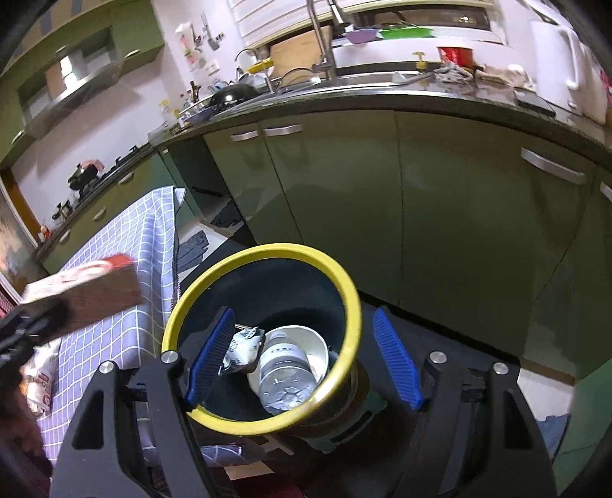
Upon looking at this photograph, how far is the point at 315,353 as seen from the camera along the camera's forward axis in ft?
1.094

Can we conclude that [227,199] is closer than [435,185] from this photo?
No

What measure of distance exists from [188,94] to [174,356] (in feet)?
6.635

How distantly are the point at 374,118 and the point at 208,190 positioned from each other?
1.087 metres

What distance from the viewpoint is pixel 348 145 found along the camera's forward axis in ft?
1.545

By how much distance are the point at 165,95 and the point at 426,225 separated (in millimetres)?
2396

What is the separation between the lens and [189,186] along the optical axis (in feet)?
4.597

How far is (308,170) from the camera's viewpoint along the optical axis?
614mm

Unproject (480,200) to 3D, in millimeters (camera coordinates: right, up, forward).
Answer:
(332, 93, 342)

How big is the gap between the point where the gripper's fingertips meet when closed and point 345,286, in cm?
10.4

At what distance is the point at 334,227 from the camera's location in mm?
715

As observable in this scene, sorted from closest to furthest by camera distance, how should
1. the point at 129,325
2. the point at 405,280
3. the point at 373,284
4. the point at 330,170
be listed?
the point at 129,325
the point at 330,170
the point at 405,280
the point at 373,284

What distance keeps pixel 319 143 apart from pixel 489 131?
1.243ft

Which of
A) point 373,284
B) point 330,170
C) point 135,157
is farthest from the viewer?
point 135,157

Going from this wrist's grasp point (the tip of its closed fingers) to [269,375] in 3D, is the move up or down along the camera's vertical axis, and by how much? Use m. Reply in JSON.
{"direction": "down", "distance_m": 0.098}

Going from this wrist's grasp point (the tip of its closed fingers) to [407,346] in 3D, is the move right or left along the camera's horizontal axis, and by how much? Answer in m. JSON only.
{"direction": "right", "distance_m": 0.040}

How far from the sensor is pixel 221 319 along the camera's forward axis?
0.324 feet

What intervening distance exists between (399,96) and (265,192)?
0.610 meters

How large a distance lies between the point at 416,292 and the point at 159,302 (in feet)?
2.191

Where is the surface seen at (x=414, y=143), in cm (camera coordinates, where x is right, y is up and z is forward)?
(20.5, 19.7, 36.8)

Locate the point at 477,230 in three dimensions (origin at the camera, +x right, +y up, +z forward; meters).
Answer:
(0.357, 0.042, 0.385)

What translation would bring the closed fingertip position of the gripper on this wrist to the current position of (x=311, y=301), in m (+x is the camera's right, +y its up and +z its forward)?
(0.009, -0.032, 0.184)

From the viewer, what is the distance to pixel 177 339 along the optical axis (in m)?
0.245

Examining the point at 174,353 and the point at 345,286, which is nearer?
the point at 174,353

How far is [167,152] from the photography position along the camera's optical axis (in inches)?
48.95

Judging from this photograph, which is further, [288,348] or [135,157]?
[135,157]

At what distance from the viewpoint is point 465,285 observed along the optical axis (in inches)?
19.57
